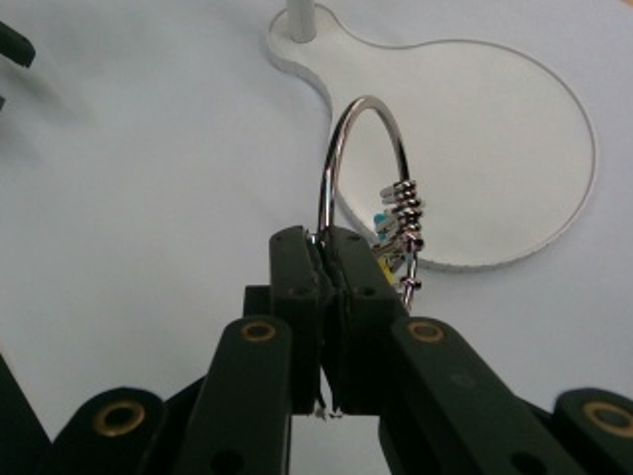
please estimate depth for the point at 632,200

About 28.9 cm.

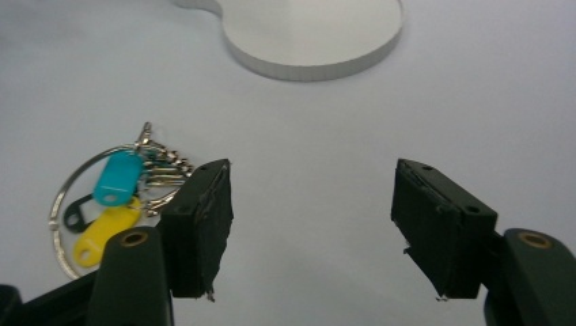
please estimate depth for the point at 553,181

About 17.9 cm.

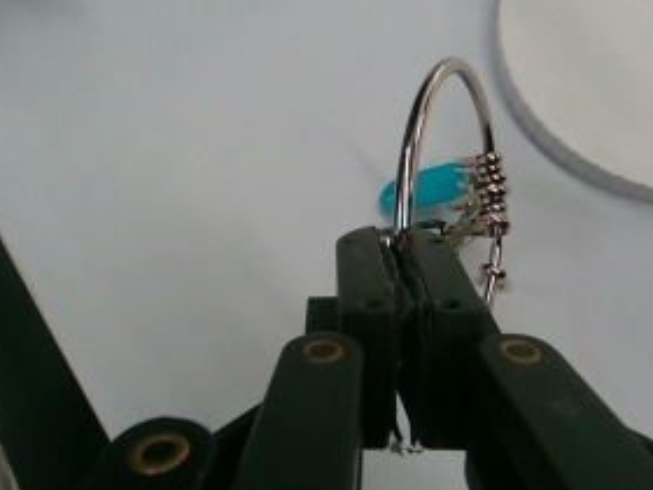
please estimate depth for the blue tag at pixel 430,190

About 22.5 cm.

